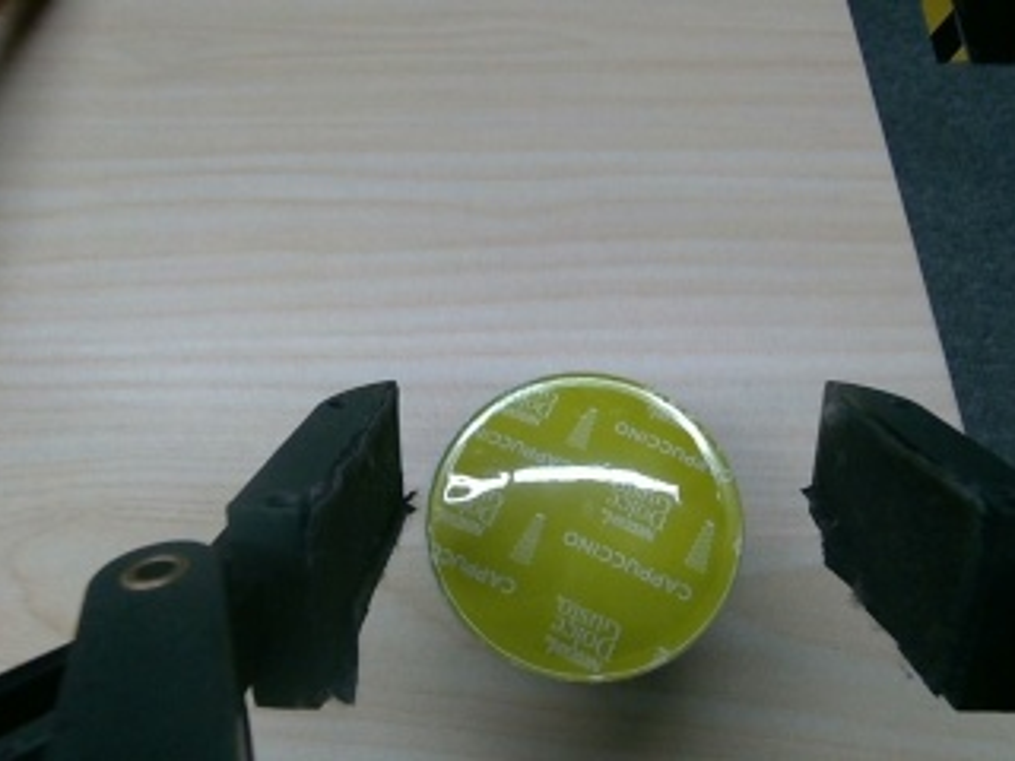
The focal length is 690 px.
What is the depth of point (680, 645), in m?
0.106
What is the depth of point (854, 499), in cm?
8.0
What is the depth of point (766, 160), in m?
0.196
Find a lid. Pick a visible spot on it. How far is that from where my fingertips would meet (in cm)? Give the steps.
Where the fingertips would meet: at (602, 420), depth ≈ 11.2 cm
Lid: at (585, 499), depth ≈ 11.6 cm
Forward = object depth − fingertip depth = 11.6 − 11.2 = 0.4 cm
Right of the fingertips ≈ -0.2 cm
Down from the fingertips ≈ 1.4 cm
Straight-line distance = √(forward² + right² + down²) = √(0.4² + (-0.2)² + 1.4²) = 1.5 cm
